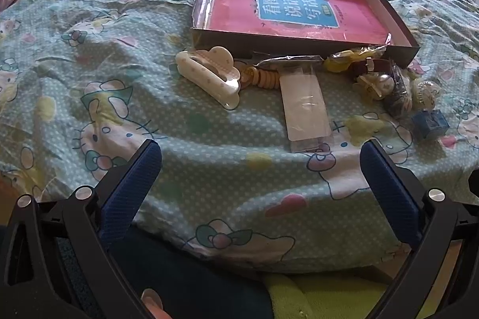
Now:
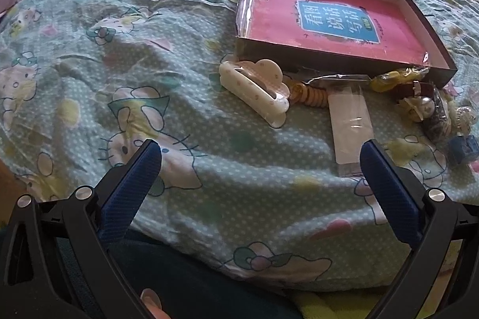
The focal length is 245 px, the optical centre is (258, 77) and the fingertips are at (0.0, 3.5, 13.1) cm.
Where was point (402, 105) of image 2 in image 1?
[360, 83]
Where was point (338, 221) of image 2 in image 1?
[292, 195]
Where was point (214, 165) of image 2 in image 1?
[171, 145]
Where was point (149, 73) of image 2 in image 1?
[115, 67]
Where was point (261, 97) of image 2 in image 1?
[212, 80]
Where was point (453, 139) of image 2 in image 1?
[416, 114]
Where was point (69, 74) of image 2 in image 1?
[46, 74]
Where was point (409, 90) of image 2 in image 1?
[363, 68]
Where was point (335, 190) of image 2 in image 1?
[287, 165]
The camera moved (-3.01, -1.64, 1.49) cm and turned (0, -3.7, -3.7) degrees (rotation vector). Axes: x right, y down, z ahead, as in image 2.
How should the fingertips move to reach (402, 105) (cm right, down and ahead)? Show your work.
Match in image 1: (360, 83)
Lens distortion: too large to triangulate
Estimated depth: about 23.9 cm
Right of the camera: about 16.1 cm
Down from the camera: about 3.2 cm
Offset = (right, down, depth) - fingertips = (16.1, 3.2, 23.9) - (0.0, 3.5, 13.1) = (16.1, -0.3, 10.8) cm
Is that point where the fingertips would close? no
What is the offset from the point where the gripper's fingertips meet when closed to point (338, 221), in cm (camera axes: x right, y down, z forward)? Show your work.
Match in image 1: (292, 195)
Lens distortion: too large to triangulate
Estimated depth: about 16.0 cm
Right of the camera: about 6.2 cm
Down from the camera: about 11.3 cm
Offset = (right, down, depth) - fingertips = (6.2, 11.3, 16.0) - (0.0, 3.5, 13.1) = (6.2, 7.8, 2.9) cm
Is that point where the fingertips would close? no
